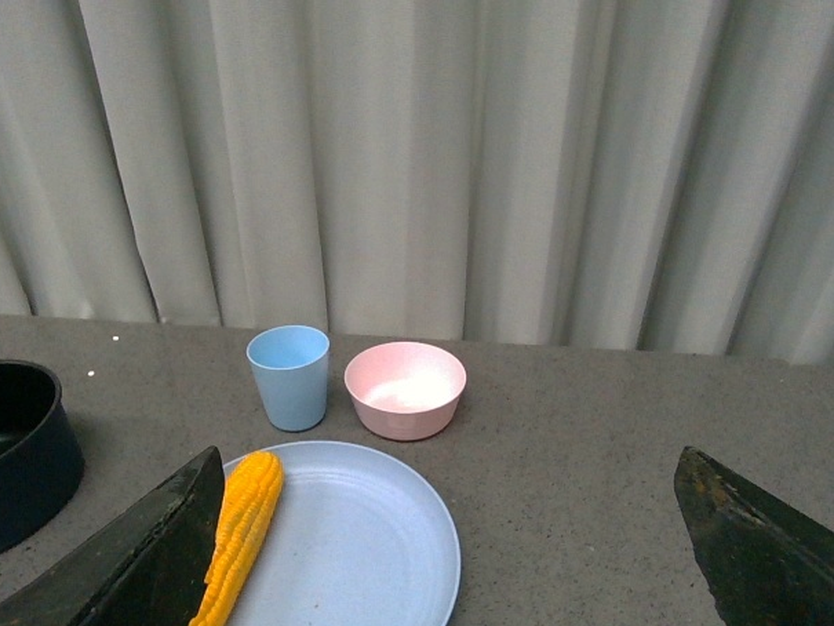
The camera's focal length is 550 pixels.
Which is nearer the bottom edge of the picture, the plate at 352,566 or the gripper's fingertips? the plate at 352,566
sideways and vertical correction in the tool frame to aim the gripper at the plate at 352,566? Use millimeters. left 39 millimeters / down 275 millimeters
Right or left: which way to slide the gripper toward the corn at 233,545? left
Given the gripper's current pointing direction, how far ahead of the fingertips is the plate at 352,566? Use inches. 7.4 inches
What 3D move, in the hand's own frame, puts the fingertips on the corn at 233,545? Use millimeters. left 116 millimeters / down 236 millimeters / forward 173 millimeters
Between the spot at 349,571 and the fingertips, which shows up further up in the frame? the fingertips
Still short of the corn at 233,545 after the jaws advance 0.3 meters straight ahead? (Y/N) N
